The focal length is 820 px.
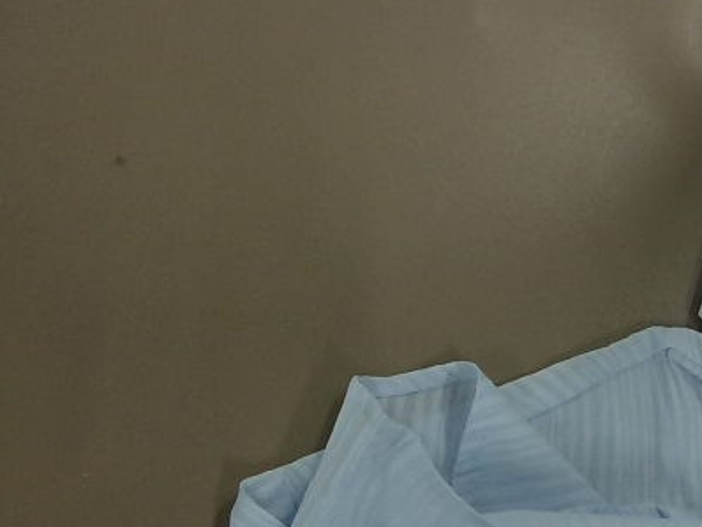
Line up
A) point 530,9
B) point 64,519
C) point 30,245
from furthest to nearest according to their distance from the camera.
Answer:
point 530,9, point 30,245, point 64,519

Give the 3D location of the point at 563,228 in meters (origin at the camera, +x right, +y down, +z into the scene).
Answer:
(0.078, -0.013, 0.297)

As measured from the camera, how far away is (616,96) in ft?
1.043

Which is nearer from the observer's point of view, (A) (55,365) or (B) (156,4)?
(A) (55,365)

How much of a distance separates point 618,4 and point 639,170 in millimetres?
76

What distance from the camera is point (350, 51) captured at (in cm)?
31.2

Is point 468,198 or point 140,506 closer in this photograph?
point 140,506

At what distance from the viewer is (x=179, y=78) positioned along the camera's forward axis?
0.983 ft

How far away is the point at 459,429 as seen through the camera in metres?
0.268

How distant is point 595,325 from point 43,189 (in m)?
0.194

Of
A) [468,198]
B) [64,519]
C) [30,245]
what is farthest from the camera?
[468,198]

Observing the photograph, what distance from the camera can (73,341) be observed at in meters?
0.265

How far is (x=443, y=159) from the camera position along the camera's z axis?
0.301 meters

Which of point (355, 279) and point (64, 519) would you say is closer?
point (64, 519)

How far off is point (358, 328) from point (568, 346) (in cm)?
7.4

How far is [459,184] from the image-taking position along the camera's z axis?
0.298 meters

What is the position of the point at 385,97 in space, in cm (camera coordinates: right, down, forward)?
(1.3, -6.2, 30.7)

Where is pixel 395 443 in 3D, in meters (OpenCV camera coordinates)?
(0.015, 0.058, 0.264)

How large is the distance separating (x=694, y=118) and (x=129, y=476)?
0.246 meters

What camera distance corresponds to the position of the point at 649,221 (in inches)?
11.87

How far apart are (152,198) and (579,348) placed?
0.510ft

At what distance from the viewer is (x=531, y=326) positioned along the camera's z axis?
283 mm

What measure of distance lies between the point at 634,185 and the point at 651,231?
1.9cm
